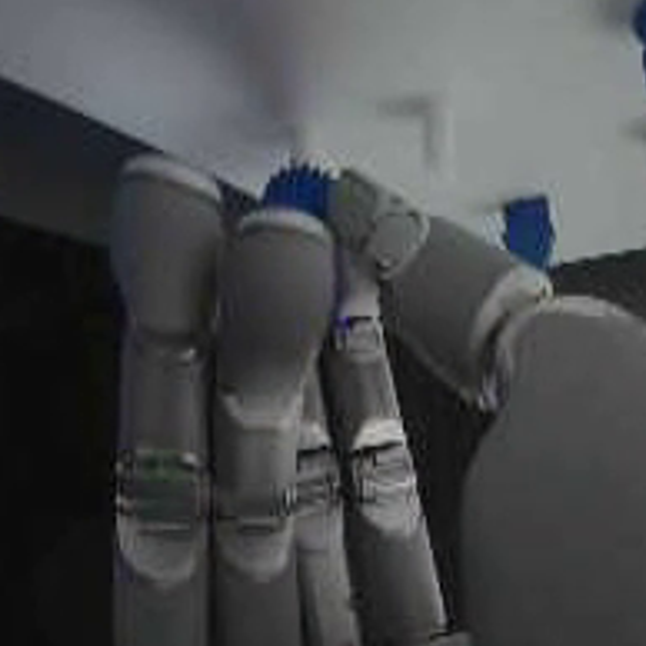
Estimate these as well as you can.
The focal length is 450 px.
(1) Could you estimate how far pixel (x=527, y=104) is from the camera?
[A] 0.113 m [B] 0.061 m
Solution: [A] 0.113 m
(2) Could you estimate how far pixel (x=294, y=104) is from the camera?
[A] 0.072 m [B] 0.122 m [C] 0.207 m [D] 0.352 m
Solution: [B] 0.122 m
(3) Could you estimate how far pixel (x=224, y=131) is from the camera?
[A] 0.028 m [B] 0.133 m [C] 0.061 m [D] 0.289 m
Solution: [B] 0.133 m
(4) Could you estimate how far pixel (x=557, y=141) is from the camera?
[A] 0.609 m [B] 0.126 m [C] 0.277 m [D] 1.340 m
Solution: [B] 0.126 m
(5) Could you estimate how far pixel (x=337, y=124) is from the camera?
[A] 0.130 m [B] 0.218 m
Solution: [A] 0.130 m
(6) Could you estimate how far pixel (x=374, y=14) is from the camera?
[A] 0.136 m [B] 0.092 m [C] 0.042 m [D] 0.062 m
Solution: [B] 0.092 m
